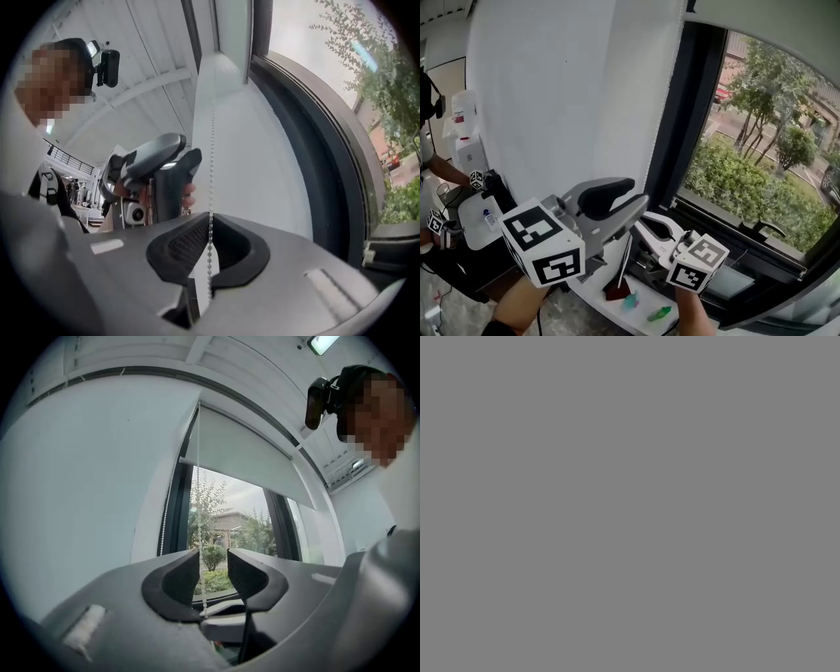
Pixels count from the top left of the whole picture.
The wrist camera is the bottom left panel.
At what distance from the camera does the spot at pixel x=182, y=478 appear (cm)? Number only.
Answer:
40.1
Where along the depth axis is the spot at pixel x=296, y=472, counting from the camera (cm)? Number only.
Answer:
108.1
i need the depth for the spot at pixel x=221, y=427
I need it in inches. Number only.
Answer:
25.4
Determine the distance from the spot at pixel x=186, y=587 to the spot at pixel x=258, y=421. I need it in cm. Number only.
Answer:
138.0
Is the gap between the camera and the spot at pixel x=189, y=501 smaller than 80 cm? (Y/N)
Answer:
Y
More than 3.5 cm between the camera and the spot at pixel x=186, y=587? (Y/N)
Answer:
Y
